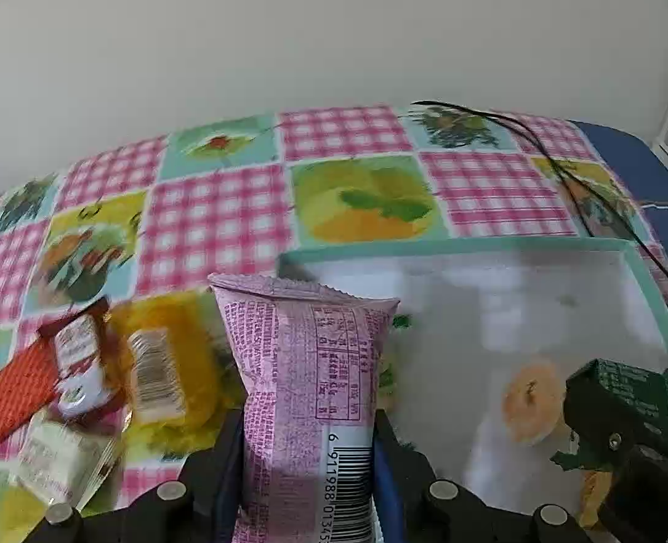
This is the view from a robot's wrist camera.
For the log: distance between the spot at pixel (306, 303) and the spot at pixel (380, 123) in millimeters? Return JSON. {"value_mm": 303}
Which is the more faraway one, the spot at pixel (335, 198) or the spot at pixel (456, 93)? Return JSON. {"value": "spot at pixel (456, 93)"}
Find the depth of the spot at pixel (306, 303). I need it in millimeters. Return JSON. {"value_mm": 113}
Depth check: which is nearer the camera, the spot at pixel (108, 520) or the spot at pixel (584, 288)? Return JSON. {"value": "spot at pixel (108, 520)"}
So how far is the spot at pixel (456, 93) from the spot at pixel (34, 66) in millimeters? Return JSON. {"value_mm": 483}
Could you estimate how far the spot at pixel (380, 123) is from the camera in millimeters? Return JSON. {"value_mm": 363}
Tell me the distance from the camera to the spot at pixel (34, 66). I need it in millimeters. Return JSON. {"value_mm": 275}
